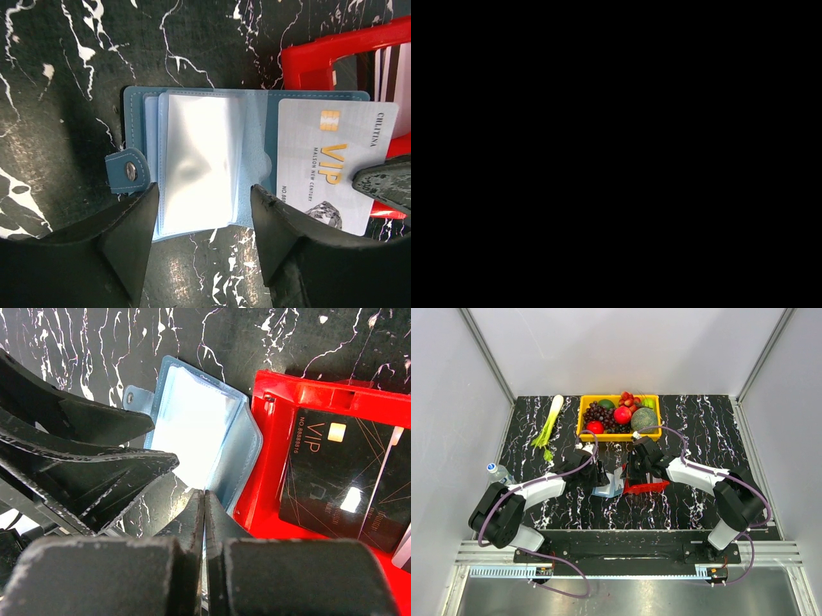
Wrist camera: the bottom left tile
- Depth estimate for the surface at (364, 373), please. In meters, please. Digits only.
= 0.150
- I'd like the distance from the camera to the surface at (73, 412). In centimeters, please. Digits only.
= 19.3
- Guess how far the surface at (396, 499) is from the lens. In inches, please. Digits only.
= 5.8
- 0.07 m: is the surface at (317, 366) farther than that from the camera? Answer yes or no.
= yes
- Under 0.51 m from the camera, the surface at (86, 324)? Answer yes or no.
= yes
